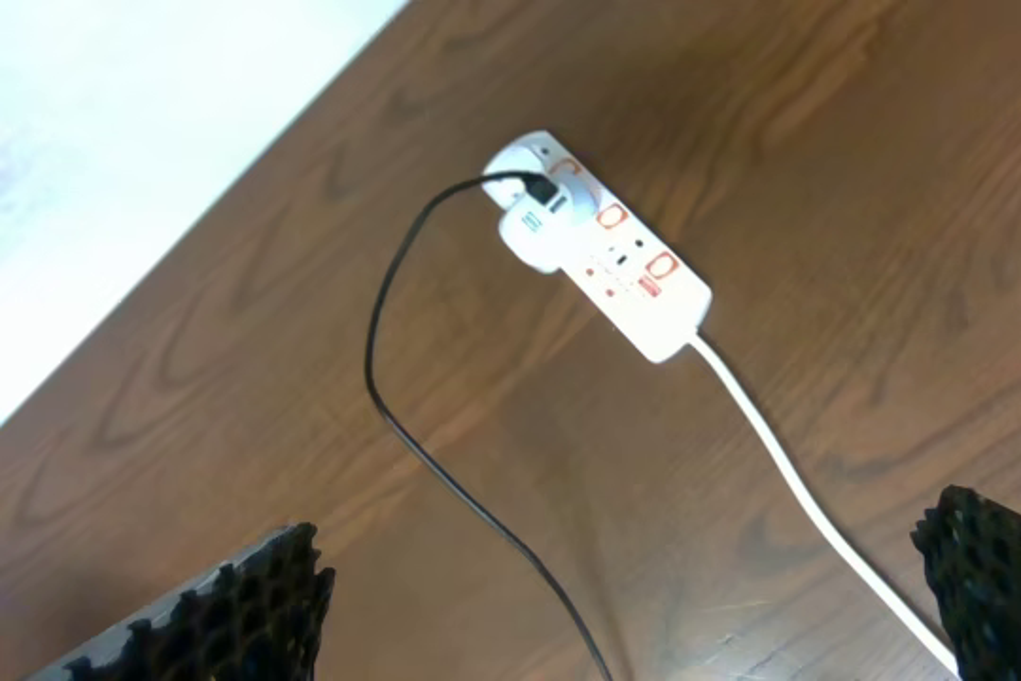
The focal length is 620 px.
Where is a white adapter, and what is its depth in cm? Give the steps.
Location: (581, 235)
Endpoints: (569, 274), (628, 211)
Apparent size = sqrt((628 - 569)^2 + (274 - 211)^2) = 86 px
Real size: about 6.3 cm
Depth = focal length * real size / apparent size = 620 * 6.3 / 86 = 45.4 cm
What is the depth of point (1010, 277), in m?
0.388
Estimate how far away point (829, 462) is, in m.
0.399
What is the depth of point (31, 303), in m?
0.547
